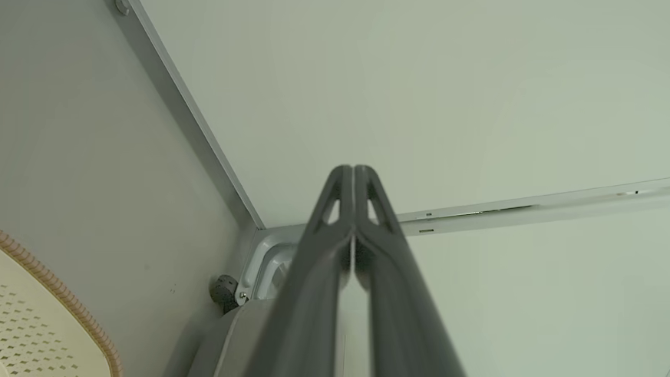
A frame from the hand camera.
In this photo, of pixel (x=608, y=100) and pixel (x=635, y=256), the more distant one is pixel (x=635, y=256).
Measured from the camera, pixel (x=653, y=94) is 604 millimetres away.
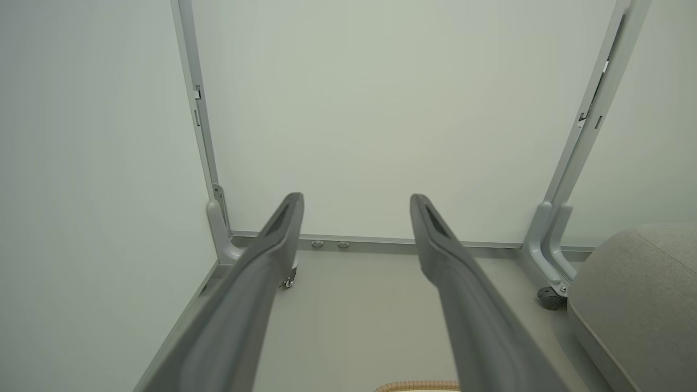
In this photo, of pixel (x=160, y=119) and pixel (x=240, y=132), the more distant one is pixel (x=240, y=132).
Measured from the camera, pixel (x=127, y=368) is 387 millimetres away.
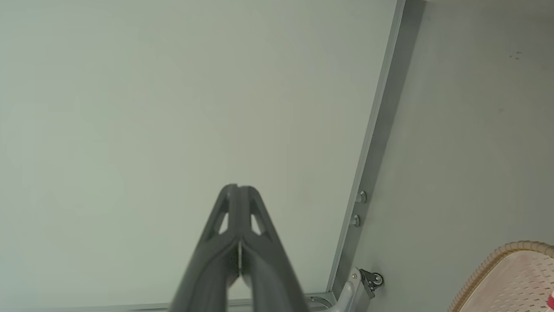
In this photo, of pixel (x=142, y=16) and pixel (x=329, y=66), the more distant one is pixel (x=329, y=66).
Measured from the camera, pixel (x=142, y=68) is 617 millimetres away.
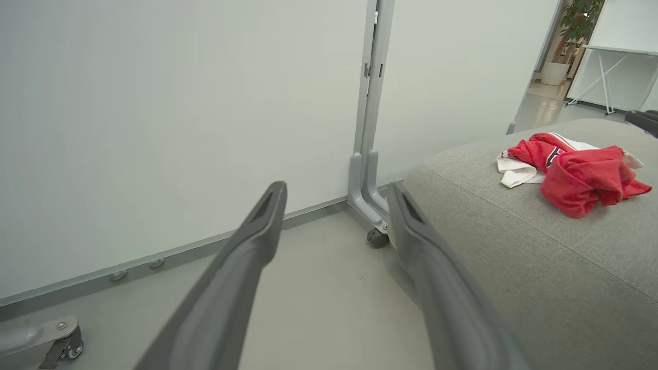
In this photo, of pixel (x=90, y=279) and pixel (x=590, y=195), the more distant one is pixel (x=90, y=279).
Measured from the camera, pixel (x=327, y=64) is 591 millimetres away.
